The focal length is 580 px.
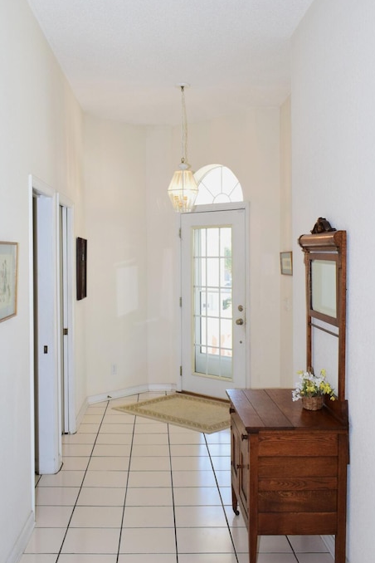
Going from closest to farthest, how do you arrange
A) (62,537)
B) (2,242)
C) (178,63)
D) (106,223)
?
(2,242) → (62,537) → (178,63) → (106,223)

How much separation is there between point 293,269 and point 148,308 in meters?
2.89

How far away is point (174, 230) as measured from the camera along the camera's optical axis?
6.54 meters

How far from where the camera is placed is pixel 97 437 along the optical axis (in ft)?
16.1

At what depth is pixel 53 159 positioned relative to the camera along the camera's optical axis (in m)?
4.02

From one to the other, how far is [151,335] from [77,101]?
2.69 m

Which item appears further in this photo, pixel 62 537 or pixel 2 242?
pixel 62 537

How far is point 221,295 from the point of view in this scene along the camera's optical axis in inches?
243

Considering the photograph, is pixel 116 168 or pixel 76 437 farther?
pixel 116 168

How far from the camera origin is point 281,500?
279cm

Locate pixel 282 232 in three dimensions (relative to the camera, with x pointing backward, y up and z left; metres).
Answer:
(-5.60, 0.46, -0.90)

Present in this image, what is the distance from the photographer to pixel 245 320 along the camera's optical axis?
5932mm

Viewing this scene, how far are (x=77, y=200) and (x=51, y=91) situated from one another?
1.48 m

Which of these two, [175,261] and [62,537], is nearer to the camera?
[62,537]

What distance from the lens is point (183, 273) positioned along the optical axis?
6509 mm

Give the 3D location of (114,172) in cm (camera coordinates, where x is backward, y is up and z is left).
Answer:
(-621, 117, 78)

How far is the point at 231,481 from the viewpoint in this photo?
12.6 feet

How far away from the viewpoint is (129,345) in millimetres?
6380

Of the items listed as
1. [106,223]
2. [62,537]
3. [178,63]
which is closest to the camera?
[62,537]

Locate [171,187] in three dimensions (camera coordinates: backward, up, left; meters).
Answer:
(-5.25, 0.85, 0.15)

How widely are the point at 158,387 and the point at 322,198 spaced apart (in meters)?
3.98

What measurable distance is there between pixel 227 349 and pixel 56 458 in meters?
2.51

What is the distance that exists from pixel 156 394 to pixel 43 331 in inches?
104
